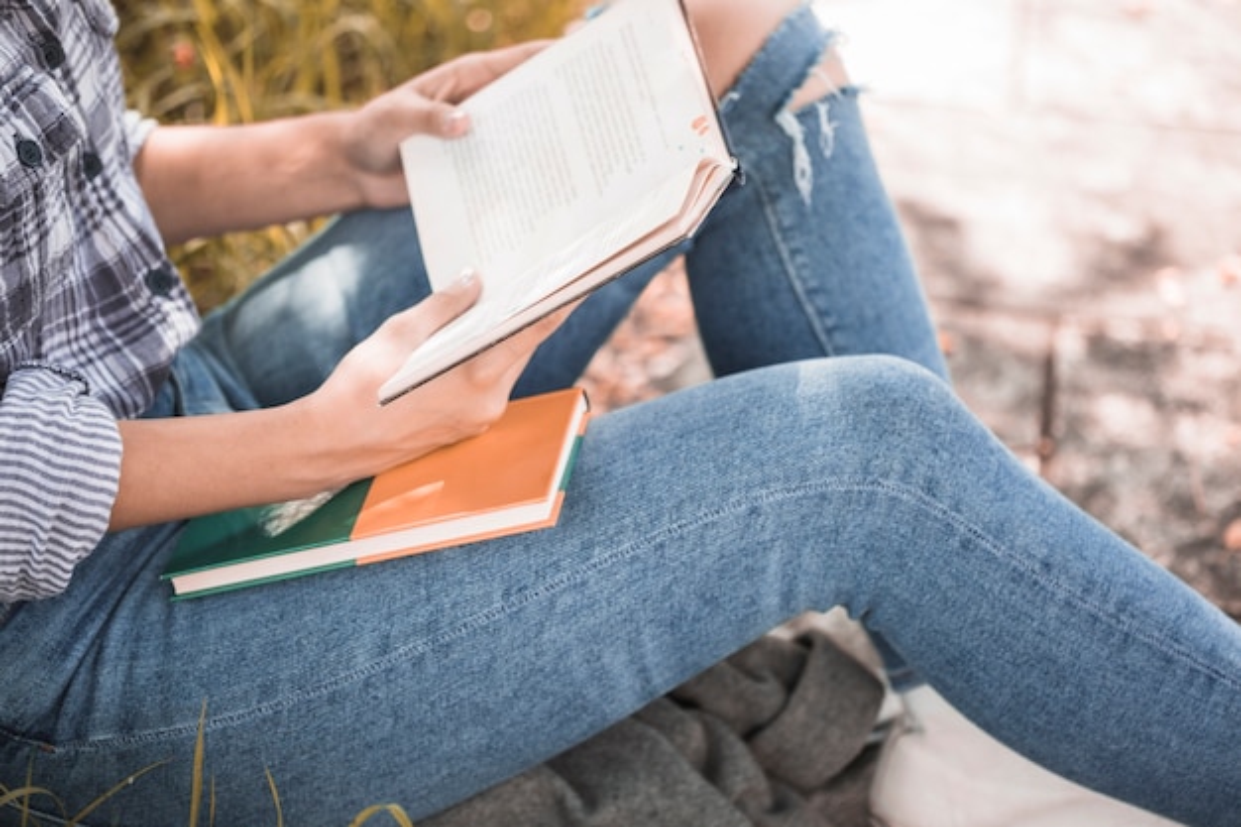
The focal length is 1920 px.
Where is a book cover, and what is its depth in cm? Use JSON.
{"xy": [397, 504], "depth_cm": 87.9}
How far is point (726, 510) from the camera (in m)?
0.875
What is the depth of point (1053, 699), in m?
0.898
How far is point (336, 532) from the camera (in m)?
0.869
